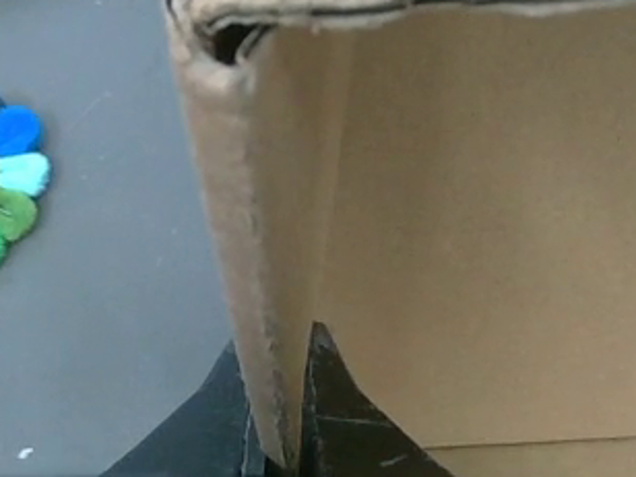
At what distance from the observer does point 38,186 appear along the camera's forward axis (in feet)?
0.868

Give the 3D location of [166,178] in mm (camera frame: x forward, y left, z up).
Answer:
(269, 51, 20)

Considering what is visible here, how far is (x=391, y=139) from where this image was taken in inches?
6.01

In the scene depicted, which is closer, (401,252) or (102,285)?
(401,252)

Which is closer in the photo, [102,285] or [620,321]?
[620,321]

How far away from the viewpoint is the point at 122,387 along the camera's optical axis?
239mm

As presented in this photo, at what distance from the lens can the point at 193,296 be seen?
0.820 ft

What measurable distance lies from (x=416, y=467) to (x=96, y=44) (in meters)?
0.250

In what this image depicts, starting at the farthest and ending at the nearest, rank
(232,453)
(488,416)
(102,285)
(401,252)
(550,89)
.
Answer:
1. (102,285)
2. (488,416)
3. (401,252)
4. (550,89)
5. (232,453)

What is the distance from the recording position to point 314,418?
0.323 ft

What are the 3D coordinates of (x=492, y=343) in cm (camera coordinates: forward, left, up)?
(18.7, -4.0, -2.4)

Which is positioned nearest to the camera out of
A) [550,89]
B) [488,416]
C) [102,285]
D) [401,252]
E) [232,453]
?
[232,453]

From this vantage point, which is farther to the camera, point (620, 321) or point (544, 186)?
point (620, 321)

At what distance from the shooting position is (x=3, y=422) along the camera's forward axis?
23.8 cm

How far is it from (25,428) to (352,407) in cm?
16.6

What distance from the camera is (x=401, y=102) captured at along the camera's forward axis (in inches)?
5.83

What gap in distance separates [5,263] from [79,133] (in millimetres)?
53

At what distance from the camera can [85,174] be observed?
27.2cm

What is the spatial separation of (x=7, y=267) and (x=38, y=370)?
1.51 inches

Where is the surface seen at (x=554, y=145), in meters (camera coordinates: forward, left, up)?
(0.153, -0.044, 0.017)

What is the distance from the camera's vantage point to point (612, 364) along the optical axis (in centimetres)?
19.3

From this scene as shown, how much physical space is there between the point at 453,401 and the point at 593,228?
0.060m
